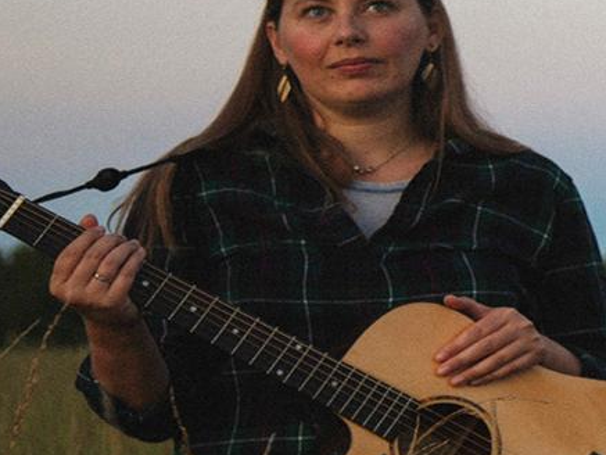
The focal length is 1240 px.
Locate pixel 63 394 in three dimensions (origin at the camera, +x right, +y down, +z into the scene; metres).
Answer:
(-1.12, 0.78, 5.80)

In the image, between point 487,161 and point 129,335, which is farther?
point 487,161

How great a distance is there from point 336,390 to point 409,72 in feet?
2.97

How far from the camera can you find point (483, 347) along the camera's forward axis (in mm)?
2763

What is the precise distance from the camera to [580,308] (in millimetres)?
3351

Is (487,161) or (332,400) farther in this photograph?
(487,161)

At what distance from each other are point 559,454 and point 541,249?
2.41 feet

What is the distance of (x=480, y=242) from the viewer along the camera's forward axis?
3.21 metres

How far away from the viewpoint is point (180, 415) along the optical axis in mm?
3103

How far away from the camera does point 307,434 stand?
299 centimetres

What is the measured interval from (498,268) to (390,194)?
34cm

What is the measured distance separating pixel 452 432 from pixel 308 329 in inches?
17.9

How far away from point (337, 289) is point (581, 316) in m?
0.73

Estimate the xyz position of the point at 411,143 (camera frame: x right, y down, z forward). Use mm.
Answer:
(296, -230, 3381)

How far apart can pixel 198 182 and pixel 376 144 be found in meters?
0.49

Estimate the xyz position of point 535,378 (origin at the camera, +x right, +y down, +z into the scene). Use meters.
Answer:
(0.54, 0.35, 2.86)

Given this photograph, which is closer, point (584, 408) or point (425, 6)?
point (584, 408)

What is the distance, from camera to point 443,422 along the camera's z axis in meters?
2.76

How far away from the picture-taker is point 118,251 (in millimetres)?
2684

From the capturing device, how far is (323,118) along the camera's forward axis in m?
3.34

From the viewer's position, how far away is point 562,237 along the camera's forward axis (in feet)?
11.1
